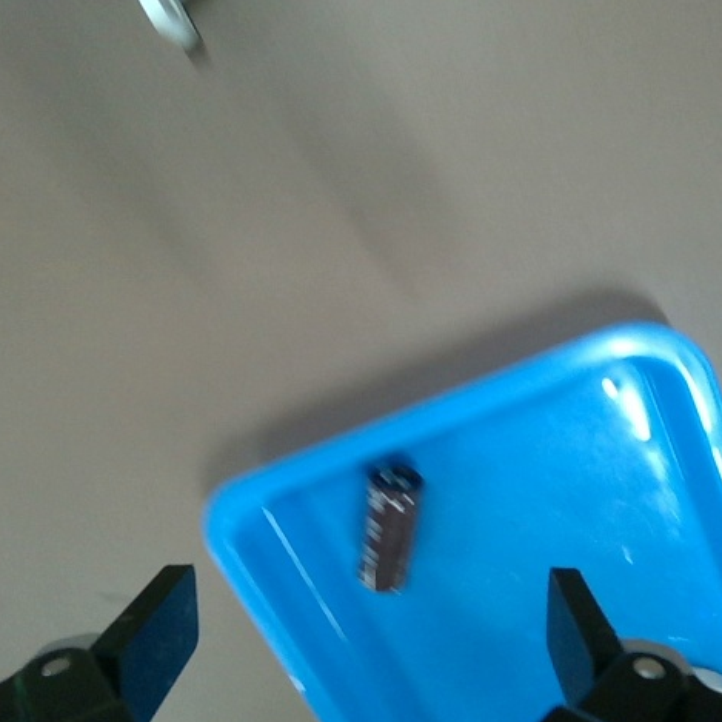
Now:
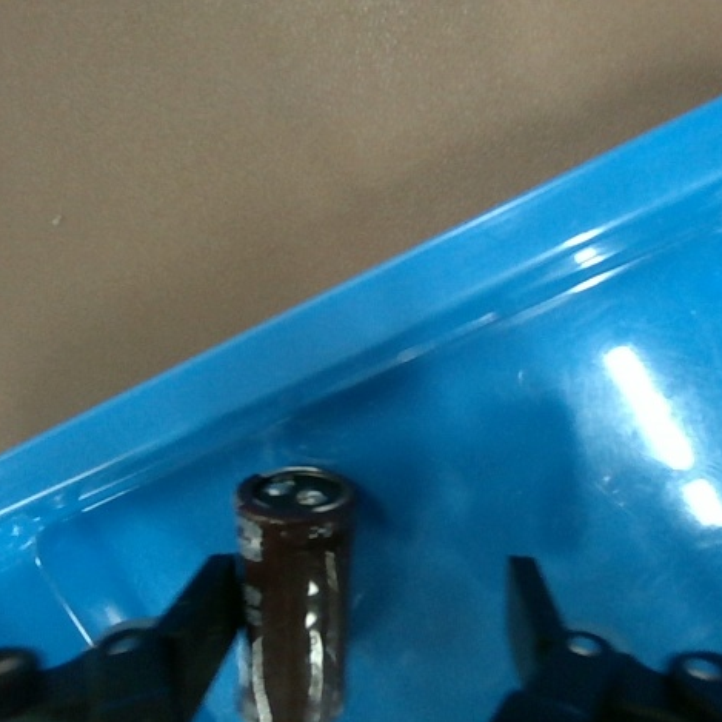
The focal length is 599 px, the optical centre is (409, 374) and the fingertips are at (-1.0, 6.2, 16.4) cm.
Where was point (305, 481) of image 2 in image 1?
[402, 476]
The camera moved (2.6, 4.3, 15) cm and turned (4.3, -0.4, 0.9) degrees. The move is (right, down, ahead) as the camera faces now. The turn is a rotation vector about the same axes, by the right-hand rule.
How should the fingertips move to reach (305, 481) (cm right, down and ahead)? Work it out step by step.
Match in image 1: (402, 476)
Lens distortion: small
Corrected for the turn = (402, 476) rotated by (-4.3, 0.4, -0.9) degrees = (408, 523)
Parallax in x = 408 - 305 = 103 px
Pixels from centre = 408 - 409 = -1 px
Depth = (focal length · move right - pixels from centre · move ahead) / parallax = (599 · 2.6 - (-1) · 15) / 103 = (1557.4 - (-15)) / 103 = 1572.4 / 103 = 15.3 cm
Right of the camera = (x - centre x) · depth / focal length = (305 - 409) · 15.3 / 599 = -2.7 cm
Down from the camera = (y - centre y) · depth / focal length = (481 - 374) · 15.3 / 599 = 2.7 cm
Offset = (right, down, depth) - fingertips = (-2.7, 2.7, 15.3) - (-1.0, 6.2, 16.4) = (-1.7, -3.5, -1.1) cm
If I closed now, would that point be between the fingertips? no
